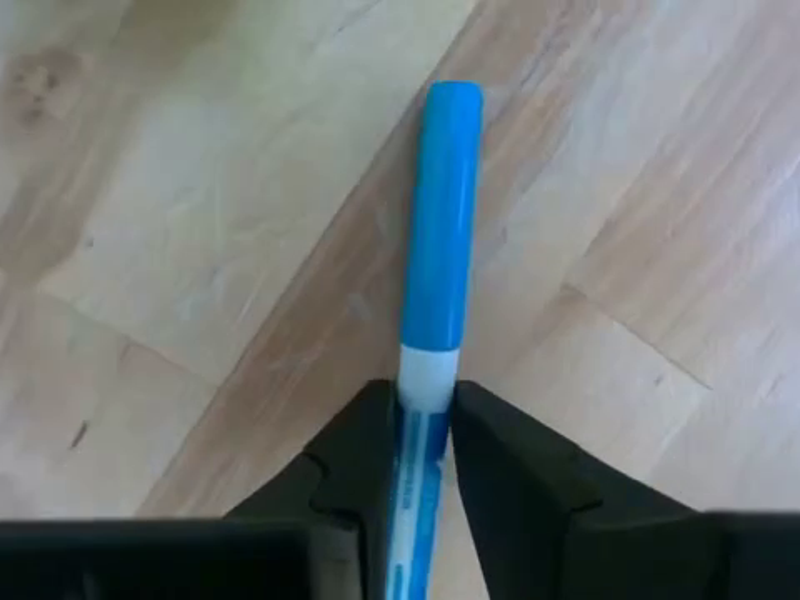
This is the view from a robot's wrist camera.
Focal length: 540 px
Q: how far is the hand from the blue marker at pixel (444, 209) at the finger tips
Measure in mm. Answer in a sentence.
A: The gap from the gripper tips to the blue marker at pixel (444, 209) is around 40 mm.
